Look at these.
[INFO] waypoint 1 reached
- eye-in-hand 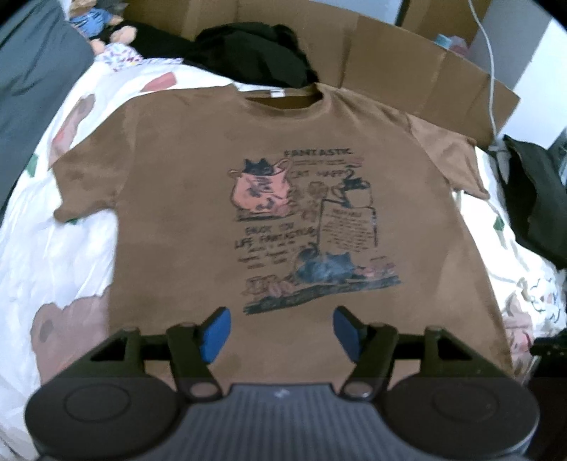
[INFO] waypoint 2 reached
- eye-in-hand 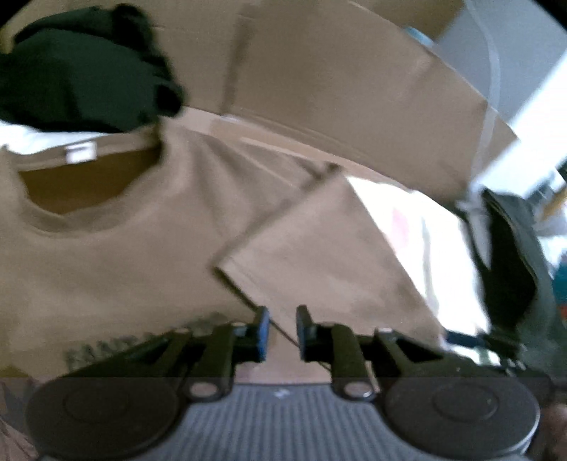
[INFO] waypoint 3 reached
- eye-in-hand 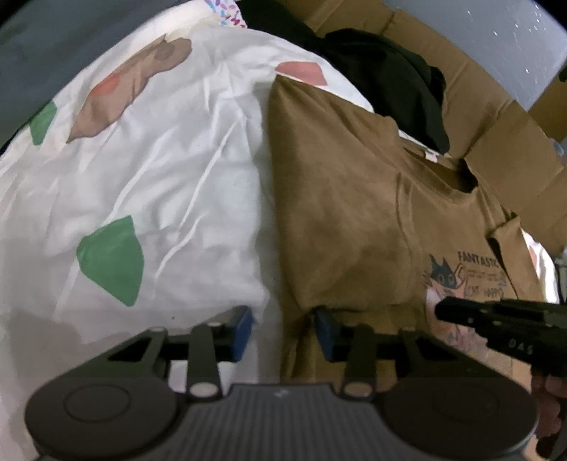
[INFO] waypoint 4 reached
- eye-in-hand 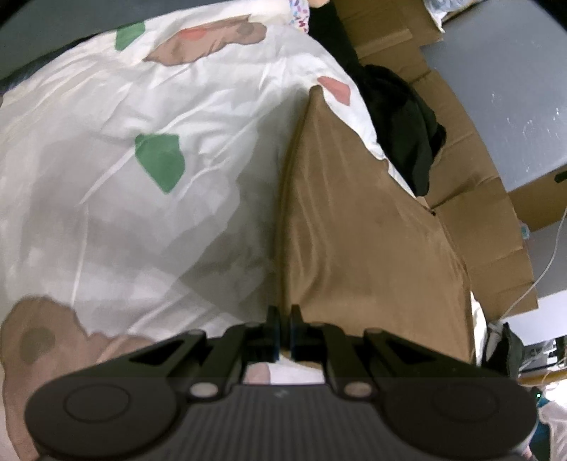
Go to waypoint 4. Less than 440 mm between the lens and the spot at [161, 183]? Yes
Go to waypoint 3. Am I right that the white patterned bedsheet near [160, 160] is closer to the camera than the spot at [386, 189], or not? Yes
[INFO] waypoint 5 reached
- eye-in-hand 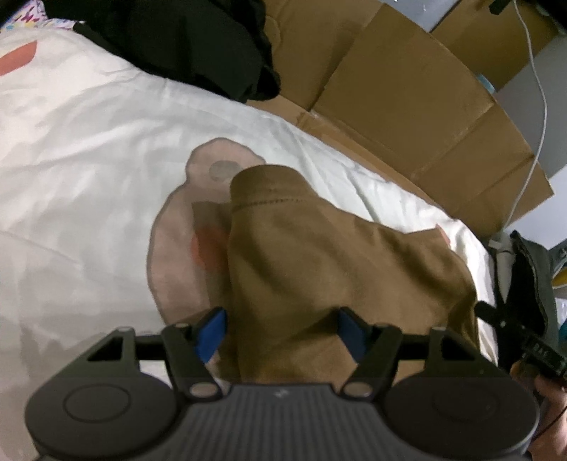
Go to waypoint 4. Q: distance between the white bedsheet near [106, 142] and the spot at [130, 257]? approx 108 mm
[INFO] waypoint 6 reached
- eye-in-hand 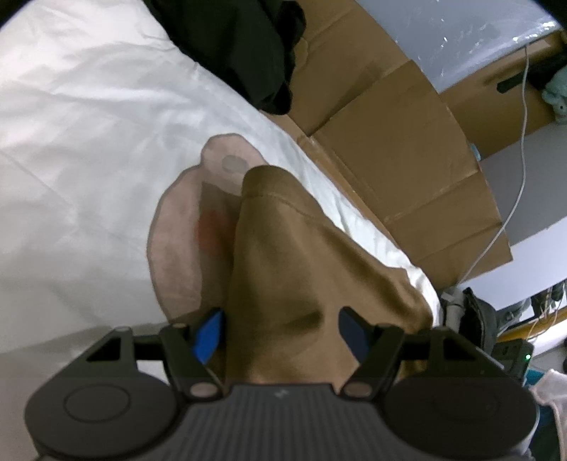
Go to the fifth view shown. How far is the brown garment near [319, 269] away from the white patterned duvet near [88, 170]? approx 188 mm
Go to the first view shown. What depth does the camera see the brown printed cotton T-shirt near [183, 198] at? The brown printed cotton T-shirt near [183, 198] sits about 329 mm away.
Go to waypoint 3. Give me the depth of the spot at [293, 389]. Looks like 60 mm.
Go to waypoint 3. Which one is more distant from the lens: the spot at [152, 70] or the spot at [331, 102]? That's the spot at [331, 102].
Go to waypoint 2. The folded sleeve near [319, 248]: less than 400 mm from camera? Yes
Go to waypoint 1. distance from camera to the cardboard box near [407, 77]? Maybe 477 mm.
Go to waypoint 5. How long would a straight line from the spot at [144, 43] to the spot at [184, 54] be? Roughly 56 mm.
